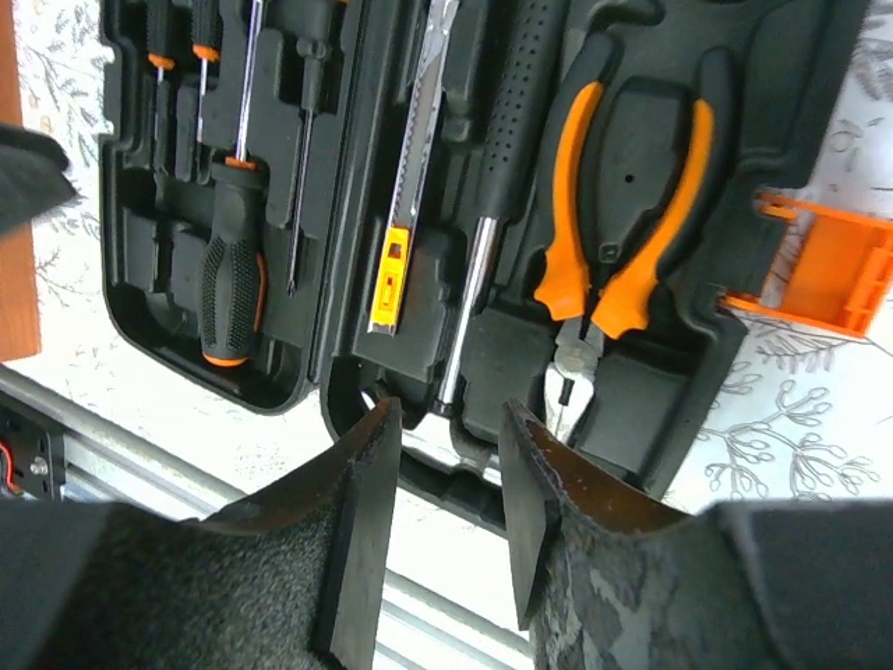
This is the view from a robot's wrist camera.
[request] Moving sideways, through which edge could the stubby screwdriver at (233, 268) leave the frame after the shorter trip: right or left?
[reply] Left
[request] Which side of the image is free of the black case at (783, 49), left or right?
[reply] Left
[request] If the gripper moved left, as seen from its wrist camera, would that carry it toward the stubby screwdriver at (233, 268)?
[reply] Yes
